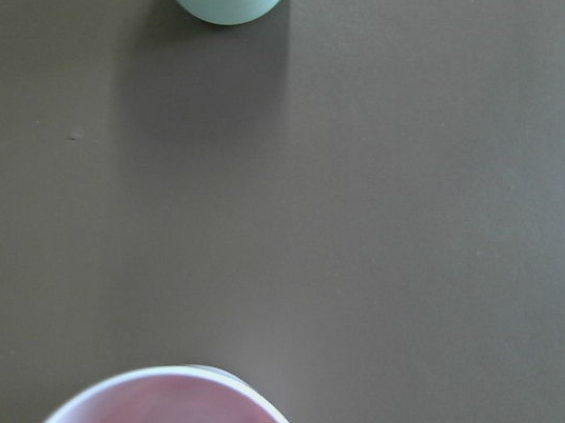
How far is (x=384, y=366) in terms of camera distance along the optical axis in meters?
0.200

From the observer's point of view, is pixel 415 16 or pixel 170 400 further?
pixel 415 16

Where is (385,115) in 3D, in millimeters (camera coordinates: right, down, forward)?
(45, -42, 213)

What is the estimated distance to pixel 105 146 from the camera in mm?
213

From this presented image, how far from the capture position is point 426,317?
20.2cm

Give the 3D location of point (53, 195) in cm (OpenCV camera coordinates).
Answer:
(-10.0, -0.7, 21.1)

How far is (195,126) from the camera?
214 millimetres

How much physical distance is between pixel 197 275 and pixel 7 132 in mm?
107

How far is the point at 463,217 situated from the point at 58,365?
17.9cm

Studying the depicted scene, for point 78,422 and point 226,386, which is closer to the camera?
point 78,422

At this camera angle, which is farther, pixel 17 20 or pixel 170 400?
pixel 17 20

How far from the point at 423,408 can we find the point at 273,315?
7.0 centimetres

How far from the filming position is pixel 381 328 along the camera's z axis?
0.661 ft

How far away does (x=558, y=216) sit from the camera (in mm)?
206

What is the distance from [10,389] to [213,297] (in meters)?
0.091

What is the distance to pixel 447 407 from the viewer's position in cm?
19.7

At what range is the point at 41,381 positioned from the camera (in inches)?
7.92

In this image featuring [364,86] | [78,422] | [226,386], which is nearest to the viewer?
[78,422]

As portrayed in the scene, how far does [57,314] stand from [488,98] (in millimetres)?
207

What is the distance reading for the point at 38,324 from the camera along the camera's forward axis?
8.04 inches

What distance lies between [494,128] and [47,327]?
0.208m

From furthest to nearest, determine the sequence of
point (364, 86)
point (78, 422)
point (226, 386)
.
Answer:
point (364, 86) → point (226, 386) → point (78, 422)

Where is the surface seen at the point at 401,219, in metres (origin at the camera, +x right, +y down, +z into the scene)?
(0.050, 0.003, 0.207)
